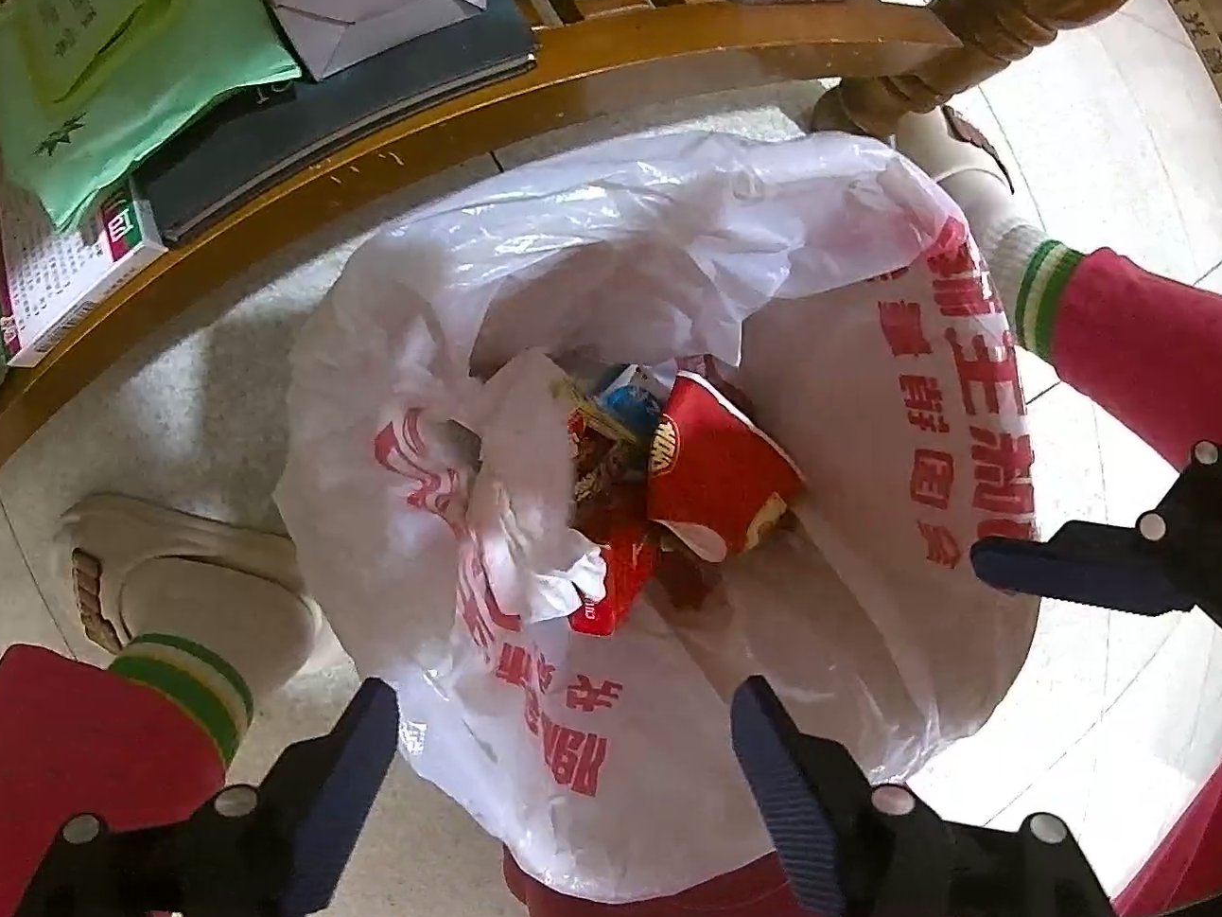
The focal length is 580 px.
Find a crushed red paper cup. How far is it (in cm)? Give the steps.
Location: (722, 482)
Endpoints: (658, 523), (751, 422)
Span in pixels = √((751 − 658)² + (523 − 422)²) = 137 px
True span ≈ 7.1 cm
Distance from the camera = focal length × true span ÷ span in pixels = 580 × 7.1 ÷ 137 = 30.1 cm
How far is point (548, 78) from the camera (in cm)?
16.3
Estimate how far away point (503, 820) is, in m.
0.17
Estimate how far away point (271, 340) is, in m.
0.33
